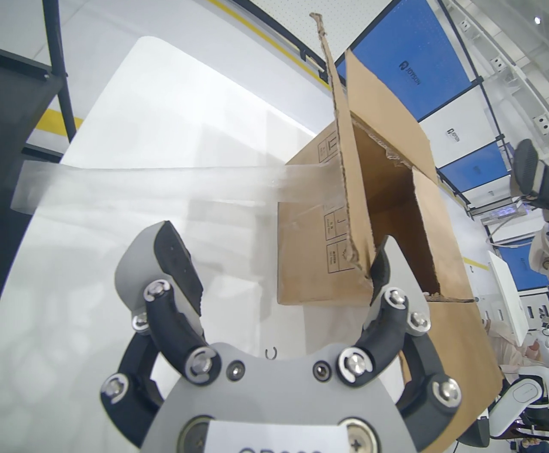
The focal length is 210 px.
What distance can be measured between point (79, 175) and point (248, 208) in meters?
0.20

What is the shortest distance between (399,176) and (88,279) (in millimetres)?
482

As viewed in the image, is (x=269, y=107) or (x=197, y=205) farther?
(x=269, y=107)

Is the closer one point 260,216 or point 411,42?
point 260,216

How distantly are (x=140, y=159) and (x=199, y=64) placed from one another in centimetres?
23.4

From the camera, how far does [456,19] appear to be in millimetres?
1640

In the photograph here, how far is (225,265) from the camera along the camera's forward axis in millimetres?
272

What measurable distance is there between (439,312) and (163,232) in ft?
0.94

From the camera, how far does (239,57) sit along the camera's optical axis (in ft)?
4.76

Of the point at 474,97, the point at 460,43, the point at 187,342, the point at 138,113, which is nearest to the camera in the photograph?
the point at 187,342

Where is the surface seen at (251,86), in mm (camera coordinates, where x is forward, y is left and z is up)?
(1435, 202, 1004)

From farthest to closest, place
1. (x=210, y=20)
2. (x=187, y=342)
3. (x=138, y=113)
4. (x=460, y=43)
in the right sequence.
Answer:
(x=460, y=43)
(x=210, y=20)
(x=138, y=113)
(x=187, y=342)

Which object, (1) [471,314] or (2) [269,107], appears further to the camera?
(2) [269,107]

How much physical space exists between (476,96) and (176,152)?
3.48 metres

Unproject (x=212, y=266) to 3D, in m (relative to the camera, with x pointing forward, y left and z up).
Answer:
(0.261, 0.087, -0.051)

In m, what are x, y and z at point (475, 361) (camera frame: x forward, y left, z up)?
(0.228, -0.239, -0.167)

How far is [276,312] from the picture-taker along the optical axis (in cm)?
29.5

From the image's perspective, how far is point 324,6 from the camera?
159.1 centimetres

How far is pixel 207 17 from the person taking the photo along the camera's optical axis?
54.78 inches

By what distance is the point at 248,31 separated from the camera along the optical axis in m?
1.63

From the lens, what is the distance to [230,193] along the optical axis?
308 millimetres

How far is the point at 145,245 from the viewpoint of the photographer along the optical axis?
3.38 inches

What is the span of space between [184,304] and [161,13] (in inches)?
72.96
